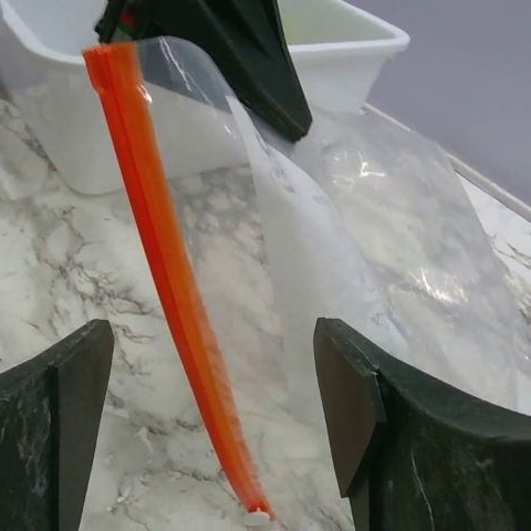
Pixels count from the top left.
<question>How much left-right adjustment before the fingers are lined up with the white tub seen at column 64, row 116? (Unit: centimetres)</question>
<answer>13.2cm left.</answer>
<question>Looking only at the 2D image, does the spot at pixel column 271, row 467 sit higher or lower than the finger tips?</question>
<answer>Lower.</answer>
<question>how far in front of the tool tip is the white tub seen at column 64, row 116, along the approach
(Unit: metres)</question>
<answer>Approximately 0.270m.</answer>
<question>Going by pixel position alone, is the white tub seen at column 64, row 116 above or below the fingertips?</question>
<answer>Above.</answer>
